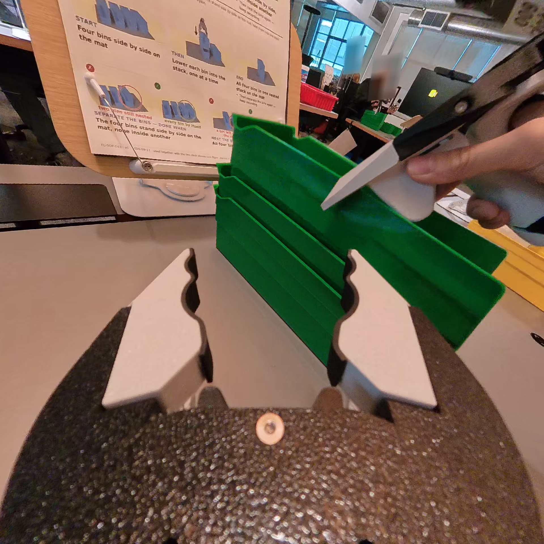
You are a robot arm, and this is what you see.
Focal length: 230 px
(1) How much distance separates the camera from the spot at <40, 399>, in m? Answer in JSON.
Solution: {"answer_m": 0.18}
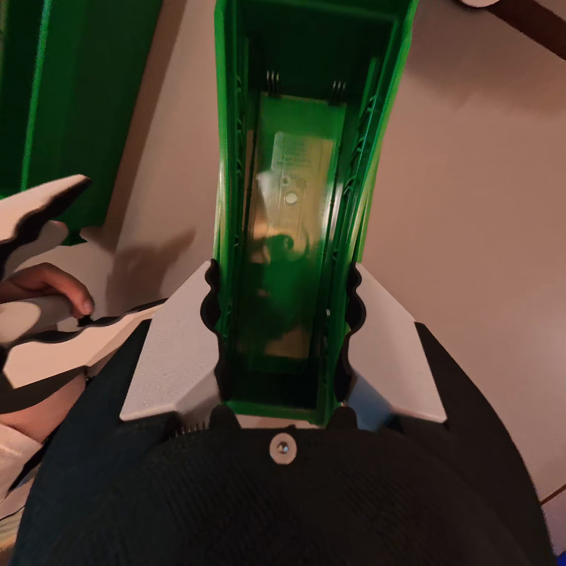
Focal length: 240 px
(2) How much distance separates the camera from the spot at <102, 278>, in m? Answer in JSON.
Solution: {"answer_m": 0.31}
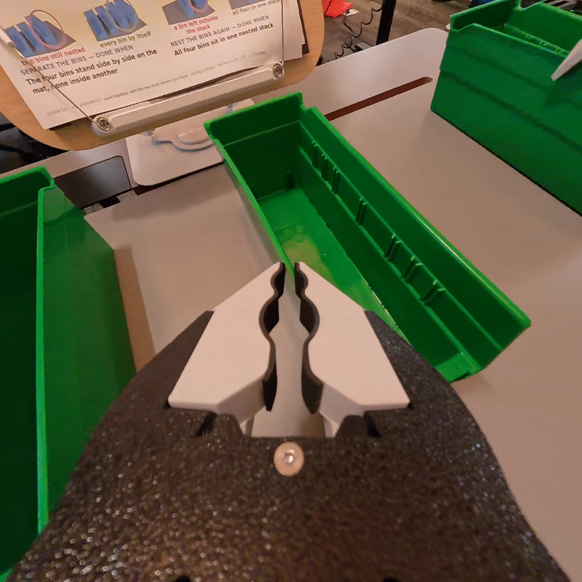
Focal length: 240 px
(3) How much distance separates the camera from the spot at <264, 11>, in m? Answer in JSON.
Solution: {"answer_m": 0.25}
